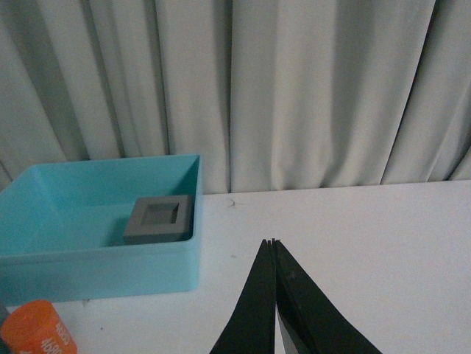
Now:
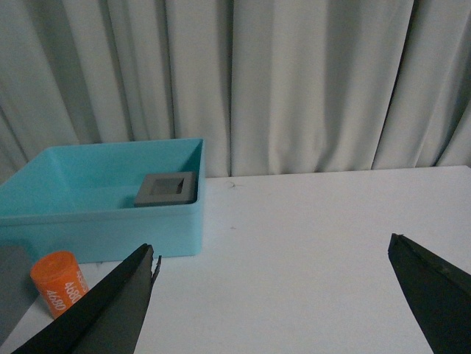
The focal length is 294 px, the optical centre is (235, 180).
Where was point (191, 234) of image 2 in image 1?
[187, 270]
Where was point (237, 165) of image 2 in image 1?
[237, 180]
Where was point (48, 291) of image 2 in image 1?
[21, 352]
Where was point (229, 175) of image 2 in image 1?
[229, 191]
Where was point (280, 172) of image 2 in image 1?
[283, 187]
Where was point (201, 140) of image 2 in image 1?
[197, 156]
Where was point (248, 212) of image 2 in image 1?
[249, 235]
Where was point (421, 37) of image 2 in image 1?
[441, 44]
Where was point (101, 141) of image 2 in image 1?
[89, 158]
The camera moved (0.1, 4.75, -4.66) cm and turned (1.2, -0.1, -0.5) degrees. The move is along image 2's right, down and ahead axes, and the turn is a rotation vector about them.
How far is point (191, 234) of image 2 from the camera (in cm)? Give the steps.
Match in image 1: (187, 270)
Lens distortion: small
Corrected for the turn = (187, 270) rotated by (-1.2, 0.1, 0.5) degrees = (186, 276)
Disparity in y = 276 − 234 = 42 px
Pixels from centre = 276 − 180 = 96 px
Depth = (focal length × move down − pixels from centre × move ahead) ÷ disparity = (294 × 4.75 − 96 × (-4.66)) ÷ 42 = (1396.5 − (-447.36)) ÷ 42 = 1843.86 ÷ 42 = 43.9 cm
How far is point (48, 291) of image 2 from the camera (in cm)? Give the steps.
Match in image 1: (21, 352)
Lens distortion: small
Corrected for the turn = (21, 352) rotated by (-1.2, 0.1, 0.5) degrees = (18, 358)
Disparity in y = 358 − 291 = 67 px
Pixels from centre = 358 − 180 = 178 px
Depth = (focal length × move down − pixels from centre × move ahead) ÷ disparity = (294 × 4.75 − 178 × (-4.66)) ÷ 67 = (1396.5 − (-829.48)) ÷ 67 = 2225.98 ÷ 67 = 33.2 cm
